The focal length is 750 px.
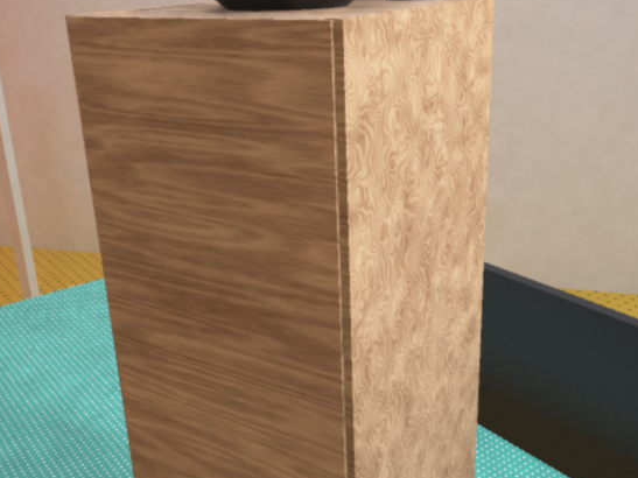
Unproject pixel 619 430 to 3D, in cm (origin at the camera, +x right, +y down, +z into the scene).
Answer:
(40.5, 25.8, 100.7)

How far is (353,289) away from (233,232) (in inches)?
3.73

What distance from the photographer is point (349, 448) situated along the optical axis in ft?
1.75

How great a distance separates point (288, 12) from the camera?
514mm

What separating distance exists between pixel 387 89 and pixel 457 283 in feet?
0.76

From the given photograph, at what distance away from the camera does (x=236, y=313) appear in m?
0.55

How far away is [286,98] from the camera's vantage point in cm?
46.5

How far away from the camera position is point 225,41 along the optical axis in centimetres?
47.6

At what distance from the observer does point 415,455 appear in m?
0.64

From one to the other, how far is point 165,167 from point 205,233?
5.6cm

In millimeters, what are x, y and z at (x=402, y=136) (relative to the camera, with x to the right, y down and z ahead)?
(58, -71, 522)

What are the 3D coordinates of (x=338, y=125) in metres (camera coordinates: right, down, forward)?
(0.012, -0.069, 0.455)

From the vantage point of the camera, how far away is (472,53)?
608mm

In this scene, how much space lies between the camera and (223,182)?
51.5 cm

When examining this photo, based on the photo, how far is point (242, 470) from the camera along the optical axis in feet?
1.97
